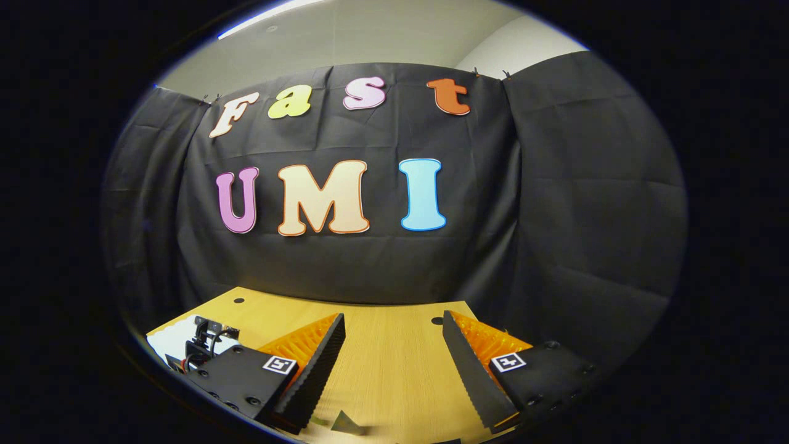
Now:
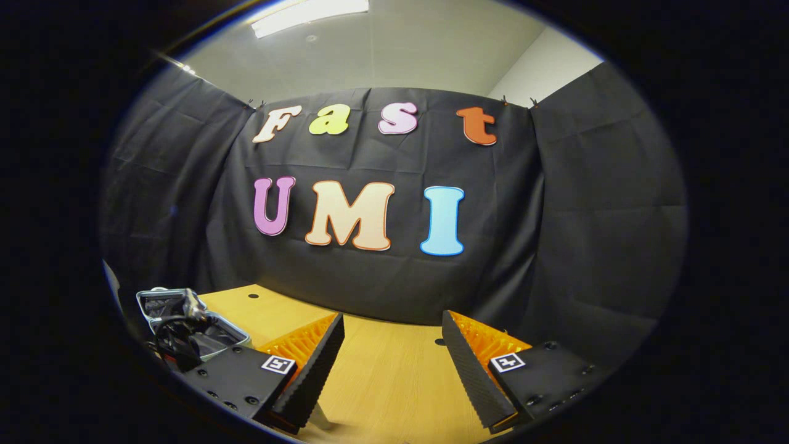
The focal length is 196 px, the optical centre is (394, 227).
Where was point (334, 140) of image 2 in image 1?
[296, 122]
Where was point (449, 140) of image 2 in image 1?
[421, 112]
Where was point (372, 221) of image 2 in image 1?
[347, 202]
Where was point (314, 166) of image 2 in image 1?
[277, 151]
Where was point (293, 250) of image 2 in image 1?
[268, 245]
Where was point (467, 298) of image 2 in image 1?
[455, 271]
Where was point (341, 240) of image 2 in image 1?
[317, 227]
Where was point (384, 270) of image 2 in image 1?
[366, 252]
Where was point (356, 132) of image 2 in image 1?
[320, 111]
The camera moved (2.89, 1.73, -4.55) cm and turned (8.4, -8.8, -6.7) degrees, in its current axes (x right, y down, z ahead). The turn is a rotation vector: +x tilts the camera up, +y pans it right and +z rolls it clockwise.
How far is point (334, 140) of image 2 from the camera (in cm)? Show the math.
Same point in image 1: (296, 122)
Lens distortion: too large to triangulate
Depth by eye ≈ 82.0 cm
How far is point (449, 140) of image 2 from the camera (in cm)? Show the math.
Same point in image 1: (421, 112)
Lens distortion: too large to triangulate
Depth by eye ≈ 78.9 cm
